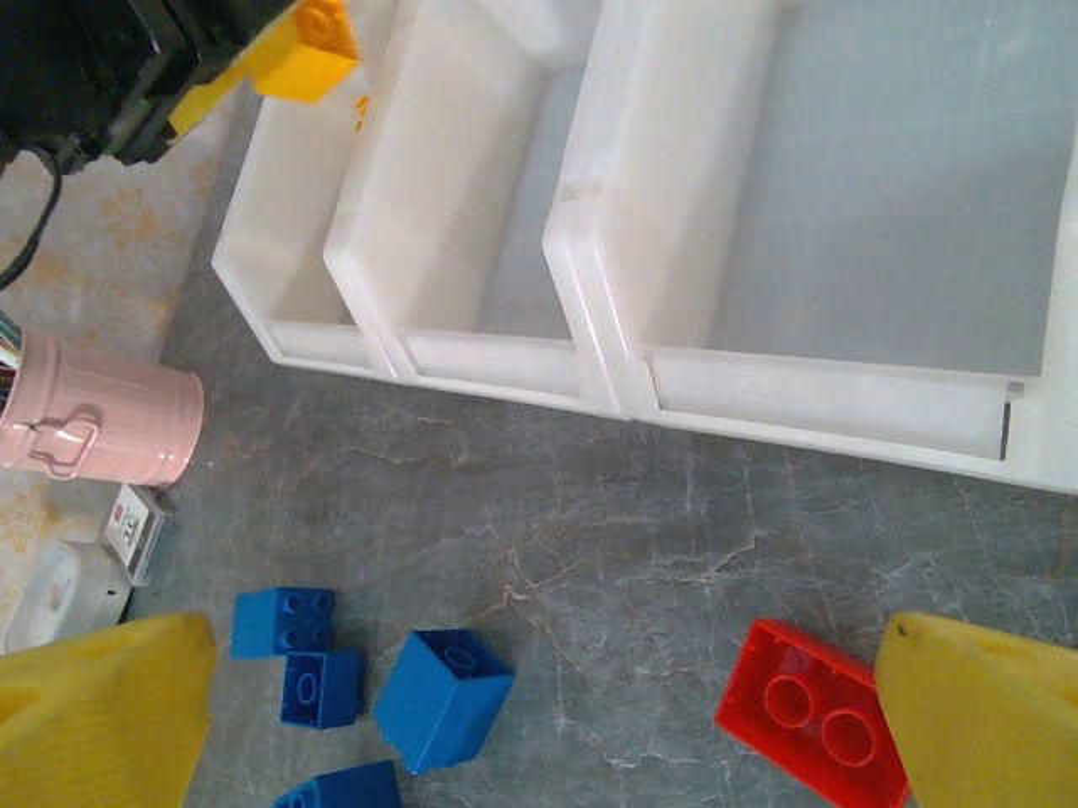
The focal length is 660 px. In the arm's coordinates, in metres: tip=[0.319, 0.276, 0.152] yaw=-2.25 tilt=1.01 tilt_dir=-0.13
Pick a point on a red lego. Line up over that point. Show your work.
Red lego: pixel (799, 702)
Spot straight below the gripper: (814, 643)
Error right in the picture ≈ -0.007 m
Error up in the picture ≈ -0.015 m
Picture right, in the arm's axes = (cos(yaw), sin(yaw)) = (cos(-2.25), sin(-2.25)) = (-0.628, -0.778)
Picture up, in the arm's axes = (-sin(yaw), cos(yaw)) = (0.778, -0.628)
Move = error right × picture right + error up × picture up = -0.007 × (-0.628, -0.778) + (-0.015) × (0.778, -0.628) = (-0.007, 0.015) m
Target = tip + move = (0.319, 0.276) + (-0.007, 0.015) = (0.312, 0.291) m
Length of the move = √((-0.007)² + 0.015²) = 0.017 m
Lined up before the move (within 0.02 m)? 0.017 < 0.02, so yes
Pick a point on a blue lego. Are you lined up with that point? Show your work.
Blue lego: pixel (447, 689)
Spot straight below the gripper: (814, 643)
Error right in the picture ≈ -0.128 m
Error up in the picture ≈ -0.016 m
Picture right, in the arm's axes = (cos(yaw), sin(yaw)) = (cos(-2.25), sin(-2.25)) = (-0.628, -0.778)
Picture up, in the arm's axes = (-sin(yaw), cos(yaw)) = (0.778, -0.628)
Move = error right × picture right + error up × picture up = -0.128 × (-0.628, -0.778) + (-0.016) × (0.778, -0.628) = (0.068, 0.110) m
Target = tip + move = (0.319, 0.276) + (0.068, 0.110) = (0.387, 0.386) m
Length of the move = √(0.068² + 0.110²) = 0.129 m
Lined up (within 0.02 m)? 0.129 ≥ 0.02, so no
